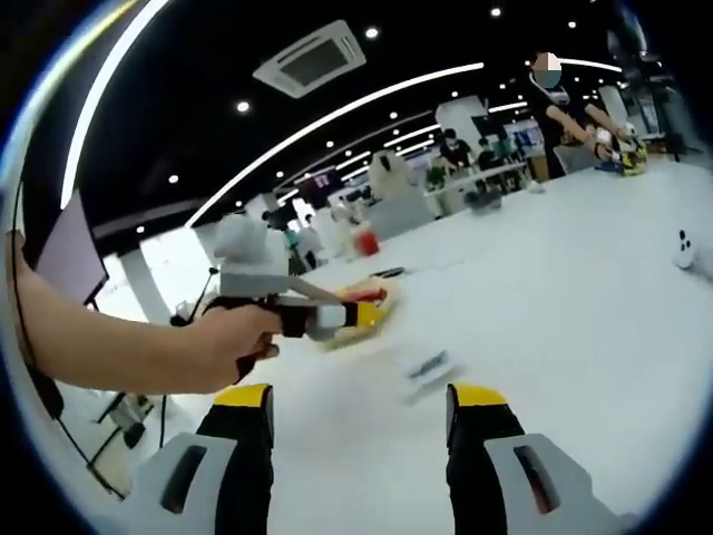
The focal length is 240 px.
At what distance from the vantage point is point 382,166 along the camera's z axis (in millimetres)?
2176

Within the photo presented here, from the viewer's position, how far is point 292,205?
13.150 ft

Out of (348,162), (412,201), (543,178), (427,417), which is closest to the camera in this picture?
(427,417)

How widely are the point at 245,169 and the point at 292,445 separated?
4.65 m

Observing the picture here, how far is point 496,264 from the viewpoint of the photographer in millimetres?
400

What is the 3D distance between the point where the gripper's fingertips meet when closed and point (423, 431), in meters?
0.11

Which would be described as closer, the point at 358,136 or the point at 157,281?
the point at 157,281

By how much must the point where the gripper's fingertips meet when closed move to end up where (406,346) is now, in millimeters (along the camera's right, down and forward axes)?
(52, 42, 189)

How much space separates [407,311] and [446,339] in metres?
0.12

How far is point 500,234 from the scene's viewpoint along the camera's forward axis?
1.719 feet

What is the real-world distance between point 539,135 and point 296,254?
585.4 centimetres

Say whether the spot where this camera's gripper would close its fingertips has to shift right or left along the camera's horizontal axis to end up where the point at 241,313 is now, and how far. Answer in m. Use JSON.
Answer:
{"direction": "left", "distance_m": 0.110}

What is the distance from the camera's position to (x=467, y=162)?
3.44 metres

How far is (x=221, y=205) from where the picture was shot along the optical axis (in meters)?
4.89

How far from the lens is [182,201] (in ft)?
11.54

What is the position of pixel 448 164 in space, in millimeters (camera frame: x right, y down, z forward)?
(1435, -1843, 3378)

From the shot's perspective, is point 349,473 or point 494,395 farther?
point 349,473

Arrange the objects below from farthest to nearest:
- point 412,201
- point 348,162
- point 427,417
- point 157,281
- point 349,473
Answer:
point 348,162 → point 157,281 → point 412,201 → point 427,417 → point 349,473

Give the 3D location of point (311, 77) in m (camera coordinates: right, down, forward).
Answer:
(-0.518, -2.085, 1.775)

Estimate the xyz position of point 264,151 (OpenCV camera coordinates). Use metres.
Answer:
(-1.729, -2.258, 3.559)

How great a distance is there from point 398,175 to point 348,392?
2.25 metres

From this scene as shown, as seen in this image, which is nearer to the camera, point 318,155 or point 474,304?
point 474,304

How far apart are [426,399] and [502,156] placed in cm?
391.9

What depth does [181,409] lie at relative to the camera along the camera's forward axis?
372 mm

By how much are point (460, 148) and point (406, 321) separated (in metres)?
4.14

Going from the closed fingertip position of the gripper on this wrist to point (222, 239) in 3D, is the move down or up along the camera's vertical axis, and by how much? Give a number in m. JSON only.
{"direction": "up", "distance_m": 0.087}

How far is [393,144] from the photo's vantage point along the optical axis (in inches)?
202.31
